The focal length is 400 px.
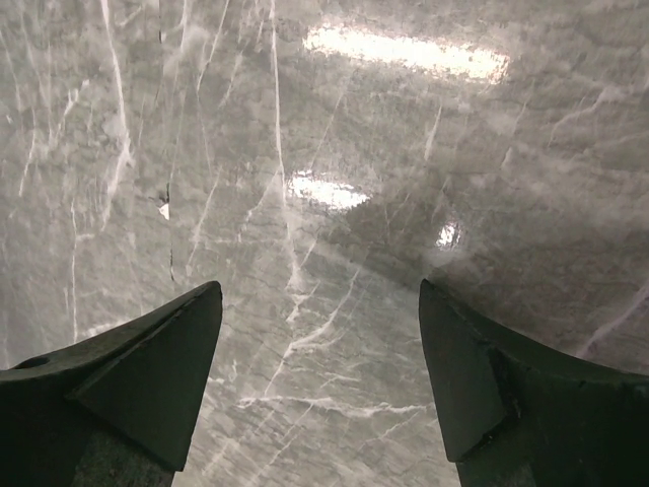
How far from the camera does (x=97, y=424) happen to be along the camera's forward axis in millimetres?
72

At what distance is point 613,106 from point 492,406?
83 mm

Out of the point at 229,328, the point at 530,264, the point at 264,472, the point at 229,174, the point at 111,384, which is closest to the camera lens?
the point at 111,384

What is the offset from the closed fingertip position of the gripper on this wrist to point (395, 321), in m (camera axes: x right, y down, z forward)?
(0.031, 0.014, 0.013)

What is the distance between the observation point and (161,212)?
0.740ft

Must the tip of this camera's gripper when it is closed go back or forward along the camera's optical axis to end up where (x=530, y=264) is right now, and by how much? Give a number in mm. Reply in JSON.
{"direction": "back", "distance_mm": 23}

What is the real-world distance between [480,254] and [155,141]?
170 millimetres

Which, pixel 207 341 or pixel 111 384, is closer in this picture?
pixel 111 384

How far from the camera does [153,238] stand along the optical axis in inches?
9.39

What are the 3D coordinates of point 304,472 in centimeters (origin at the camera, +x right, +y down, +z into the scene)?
(-1.7, 13.6, 23.3)

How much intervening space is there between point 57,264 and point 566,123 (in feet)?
1.232

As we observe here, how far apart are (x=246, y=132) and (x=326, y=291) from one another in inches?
3.05

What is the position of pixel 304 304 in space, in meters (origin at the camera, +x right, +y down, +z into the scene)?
(-0.013, 0.030, 0.187)

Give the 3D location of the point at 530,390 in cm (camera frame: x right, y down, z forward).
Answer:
(3.2, 2.4, 6.4)

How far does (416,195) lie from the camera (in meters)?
0.140

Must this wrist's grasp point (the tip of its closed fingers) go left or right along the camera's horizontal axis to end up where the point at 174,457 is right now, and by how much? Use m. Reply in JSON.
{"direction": "left", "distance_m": 0.037}

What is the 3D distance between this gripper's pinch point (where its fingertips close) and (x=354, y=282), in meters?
0.023

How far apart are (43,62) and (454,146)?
0.852 feet

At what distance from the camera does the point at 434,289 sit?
0.131m

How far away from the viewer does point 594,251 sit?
115 mm

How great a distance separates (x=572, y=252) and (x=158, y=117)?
192mm

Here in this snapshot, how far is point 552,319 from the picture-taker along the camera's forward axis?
0.420 feet

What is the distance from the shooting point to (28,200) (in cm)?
32.2

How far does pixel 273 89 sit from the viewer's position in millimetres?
158

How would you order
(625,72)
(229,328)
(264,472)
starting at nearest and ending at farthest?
(625,72) → (229,328) → (264,472)

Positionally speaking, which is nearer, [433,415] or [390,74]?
[390,74]
